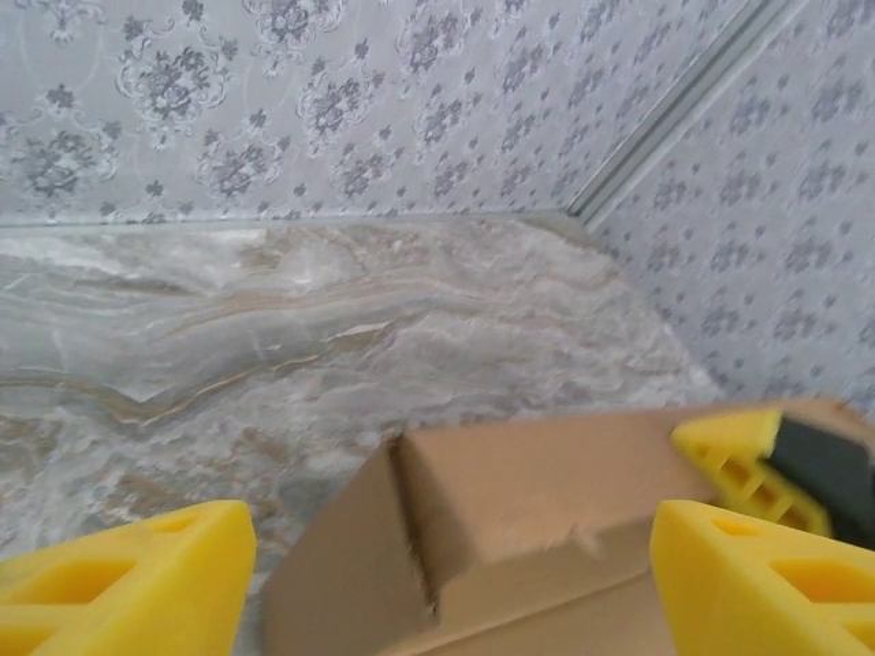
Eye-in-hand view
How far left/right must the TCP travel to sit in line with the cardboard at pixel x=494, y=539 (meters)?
right 0.012m
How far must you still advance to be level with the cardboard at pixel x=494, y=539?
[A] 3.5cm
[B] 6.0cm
A
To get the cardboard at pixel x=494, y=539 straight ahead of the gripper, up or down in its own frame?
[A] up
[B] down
B
